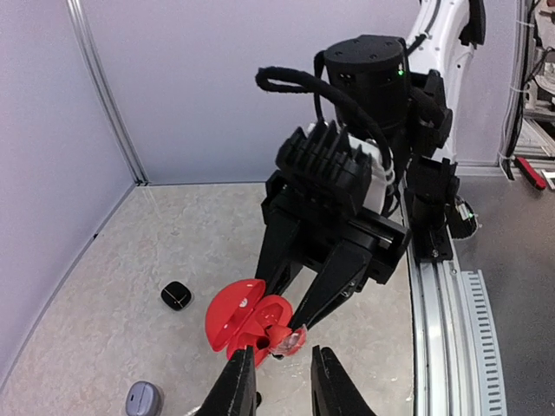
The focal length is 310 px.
The grey case seen at [143, 400] appears at a camera distance of thirty-three centimetres.
The red earbud seen at [292, 341] appears at a camera distance of fourteen centimetres.
The spot at pixel [485, 138] appears at a camera distance of sixty centimetres.
The black case seen at [175, 295] appears at a camera distance of forty-eight centimetres.
